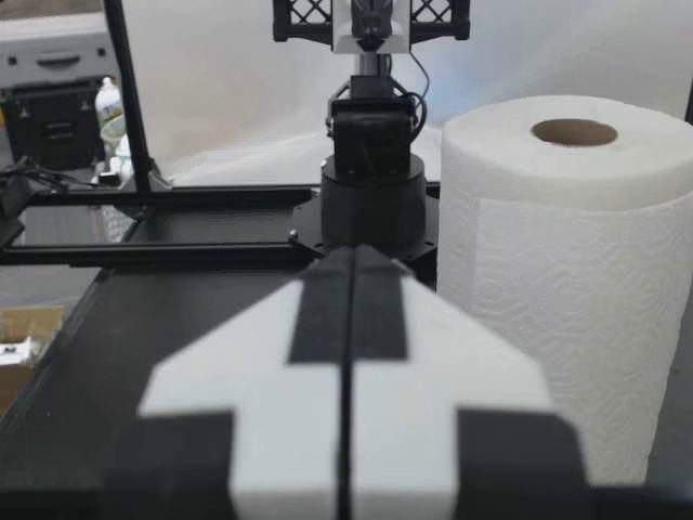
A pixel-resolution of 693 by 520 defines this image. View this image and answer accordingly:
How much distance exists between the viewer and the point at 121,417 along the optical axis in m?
0.579

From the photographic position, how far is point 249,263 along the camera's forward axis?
82.0 centimetres

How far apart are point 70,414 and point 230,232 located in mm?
367

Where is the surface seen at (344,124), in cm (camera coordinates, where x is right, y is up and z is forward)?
(0.2, 14.8, 70.1)

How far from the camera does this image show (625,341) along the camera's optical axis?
0.355 metres

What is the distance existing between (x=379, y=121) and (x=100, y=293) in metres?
0.361

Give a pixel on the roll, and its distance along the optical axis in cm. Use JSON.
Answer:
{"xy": [563, 272], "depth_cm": 33.7}

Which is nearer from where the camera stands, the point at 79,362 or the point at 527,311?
the point at 527,311

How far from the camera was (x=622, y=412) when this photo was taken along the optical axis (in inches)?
15.02

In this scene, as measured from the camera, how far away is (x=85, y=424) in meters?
0.574

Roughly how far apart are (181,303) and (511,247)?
475 mm

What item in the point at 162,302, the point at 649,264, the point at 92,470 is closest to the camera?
the point at 649,264

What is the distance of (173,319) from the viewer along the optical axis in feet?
2.346

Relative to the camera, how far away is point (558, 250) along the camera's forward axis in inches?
13.09

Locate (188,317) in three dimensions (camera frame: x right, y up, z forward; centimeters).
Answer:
(-16.0, -5.0, 71.7)

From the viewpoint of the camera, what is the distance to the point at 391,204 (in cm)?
72.9

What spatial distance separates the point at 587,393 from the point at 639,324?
0.154ft
